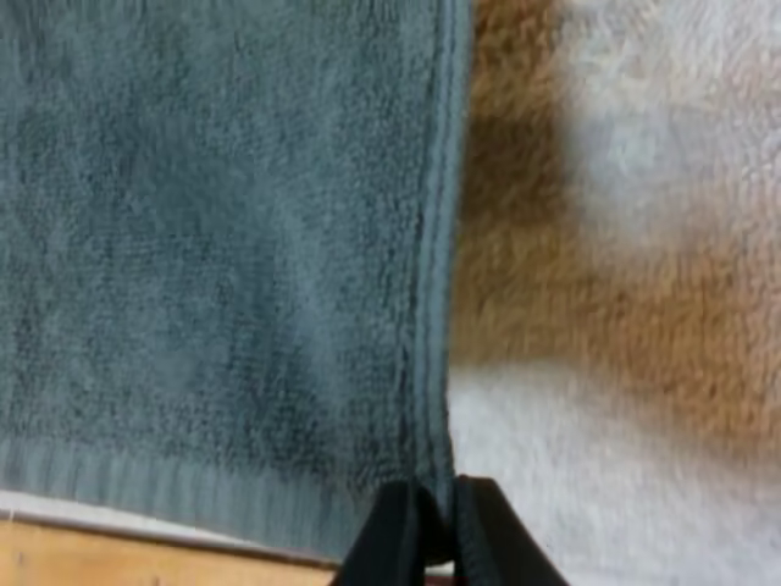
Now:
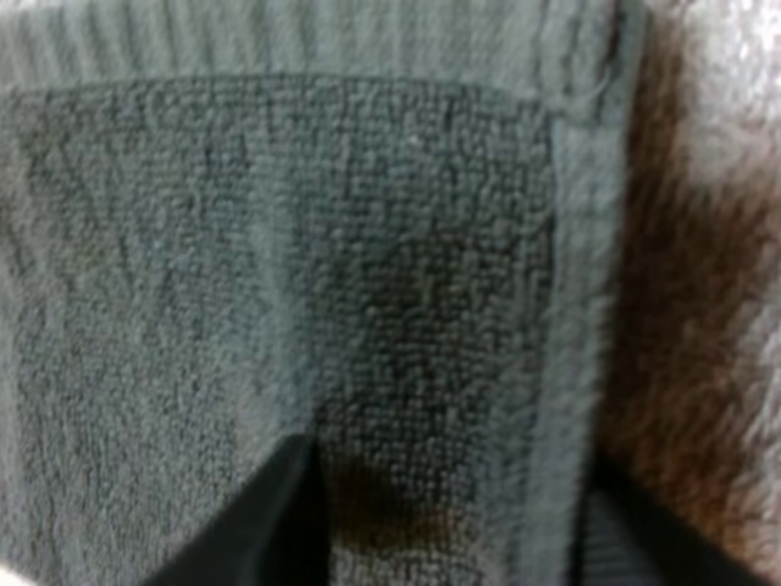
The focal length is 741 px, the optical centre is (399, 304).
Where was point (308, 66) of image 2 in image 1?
out of view
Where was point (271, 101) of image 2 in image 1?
out of view
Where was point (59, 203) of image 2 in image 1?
out of view
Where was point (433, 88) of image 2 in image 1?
out of view
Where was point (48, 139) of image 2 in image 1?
out of view
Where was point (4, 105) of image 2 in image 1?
out of view
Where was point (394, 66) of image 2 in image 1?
out of view
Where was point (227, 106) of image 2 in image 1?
out of view
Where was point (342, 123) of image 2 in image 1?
out of view
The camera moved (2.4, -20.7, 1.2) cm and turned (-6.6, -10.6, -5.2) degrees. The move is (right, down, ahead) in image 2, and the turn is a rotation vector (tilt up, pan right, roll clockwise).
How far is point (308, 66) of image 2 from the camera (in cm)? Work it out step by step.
Match in image 1: out of view, so can't triangulate
Depth by eye: about 10.8 cm
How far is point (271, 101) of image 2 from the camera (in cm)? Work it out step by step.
Match in image 1: out of view, so can't triangulate
Depth by eye: about 11.3 cm
